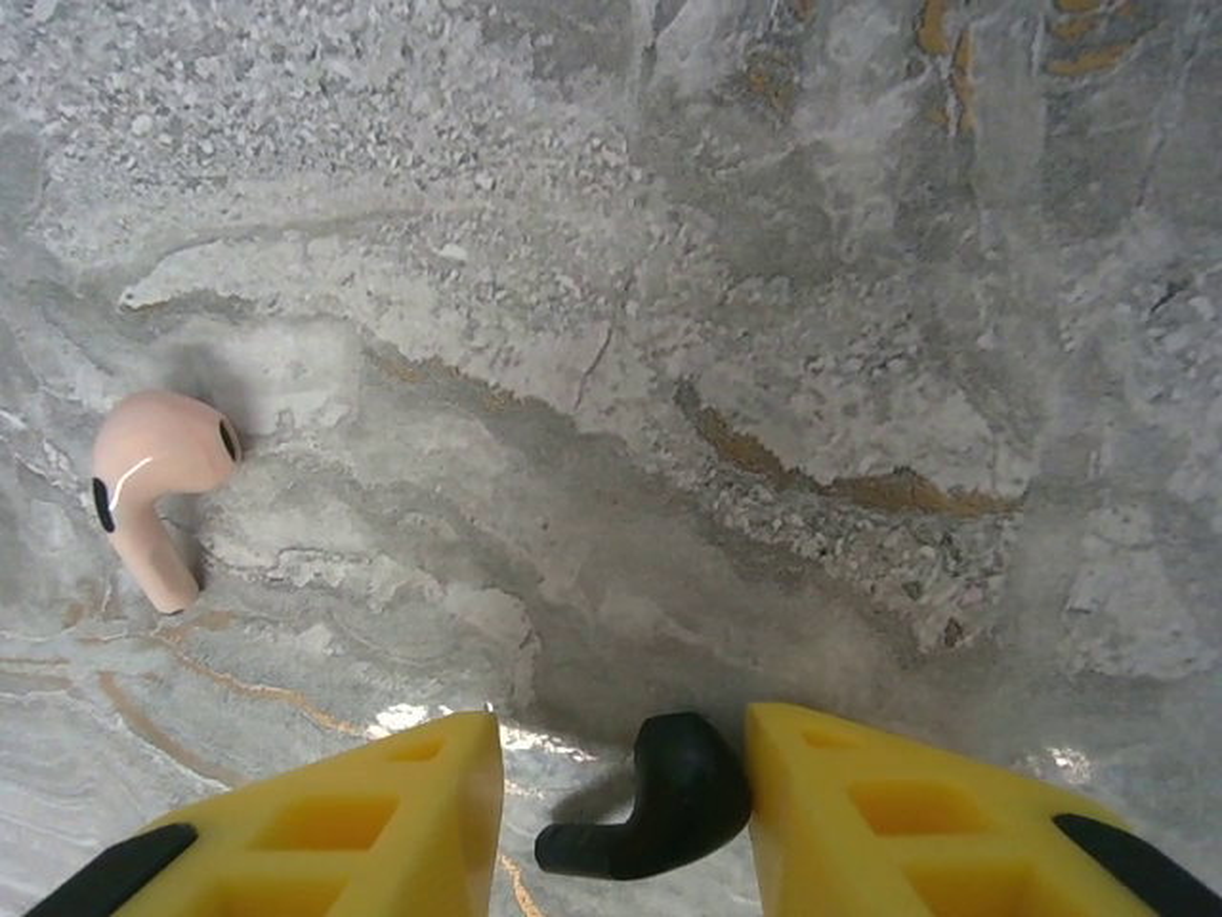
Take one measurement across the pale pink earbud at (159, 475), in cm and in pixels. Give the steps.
Physical size ≈ 2.6 cm
Edges: (129, 571), (185, 396)
Size in the image = √((185 − 129)² + (571 − 396)²) = 184 px
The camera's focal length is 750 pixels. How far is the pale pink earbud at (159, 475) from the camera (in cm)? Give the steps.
Depth = focal length × physical size / size in the image = 750 × 2.6 / 184 = 10.6 cm
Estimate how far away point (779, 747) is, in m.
0.078
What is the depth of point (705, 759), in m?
0.089
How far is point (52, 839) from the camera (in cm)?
12.8
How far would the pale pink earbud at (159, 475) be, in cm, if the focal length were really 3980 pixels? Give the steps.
Depth = focal length × physical size / size in the image = 3980 × 2.6 / 184 = 56.2 cm
